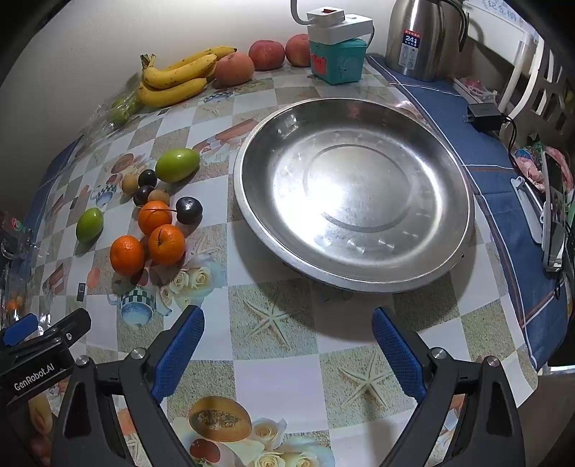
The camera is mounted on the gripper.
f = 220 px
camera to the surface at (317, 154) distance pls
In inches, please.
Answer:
9in
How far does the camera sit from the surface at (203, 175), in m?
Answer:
0.23m
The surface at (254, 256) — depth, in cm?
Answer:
19cm
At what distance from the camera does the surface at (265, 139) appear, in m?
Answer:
0.21m
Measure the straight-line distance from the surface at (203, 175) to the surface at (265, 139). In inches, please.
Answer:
3in
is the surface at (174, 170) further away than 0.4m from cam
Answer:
no
